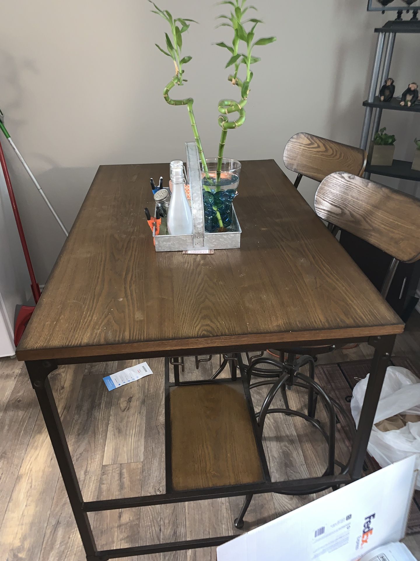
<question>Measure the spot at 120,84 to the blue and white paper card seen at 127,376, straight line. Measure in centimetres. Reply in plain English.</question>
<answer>approx 114cm</answer>
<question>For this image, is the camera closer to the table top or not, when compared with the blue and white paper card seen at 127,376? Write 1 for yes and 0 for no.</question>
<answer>1</answer>
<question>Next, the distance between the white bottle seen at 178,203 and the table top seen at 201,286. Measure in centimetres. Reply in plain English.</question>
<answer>24cm</answer>
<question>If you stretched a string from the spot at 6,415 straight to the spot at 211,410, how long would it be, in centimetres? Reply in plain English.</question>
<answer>Looks like 80cm.</answer>
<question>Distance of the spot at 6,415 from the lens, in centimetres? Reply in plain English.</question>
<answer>204cm or so.</answer>
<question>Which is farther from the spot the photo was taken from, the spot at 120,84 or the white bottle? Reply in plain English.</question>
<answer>Looks like the spot at 120,84.</answer>
